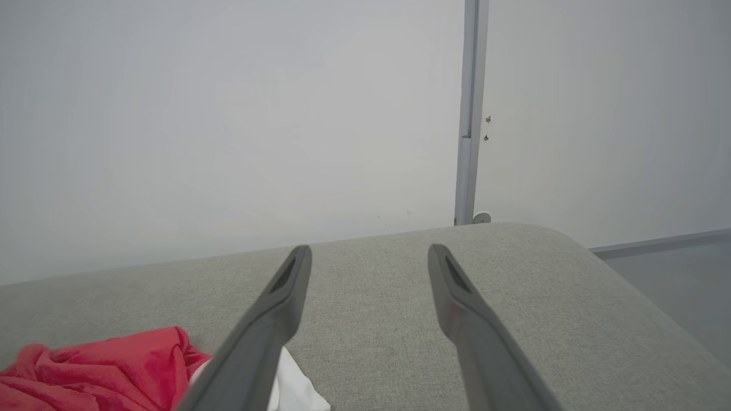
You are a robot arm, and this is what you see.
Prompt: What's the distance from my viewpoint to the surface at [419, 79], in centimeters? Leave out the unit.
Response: 49.8

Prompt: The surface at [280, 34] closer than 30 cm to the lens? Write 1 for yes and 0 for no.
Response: 0

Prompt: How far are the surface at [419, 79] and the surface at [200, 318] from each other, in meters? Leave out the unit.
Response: 0.479

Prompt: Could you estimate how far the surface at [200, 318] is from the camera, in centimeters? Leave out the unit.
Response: 32.2

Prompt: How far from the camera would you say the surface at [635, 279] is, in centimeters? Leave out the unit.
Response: 85.7

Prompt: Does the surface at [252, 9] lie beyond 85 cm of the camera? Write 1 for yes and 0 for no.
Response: 0

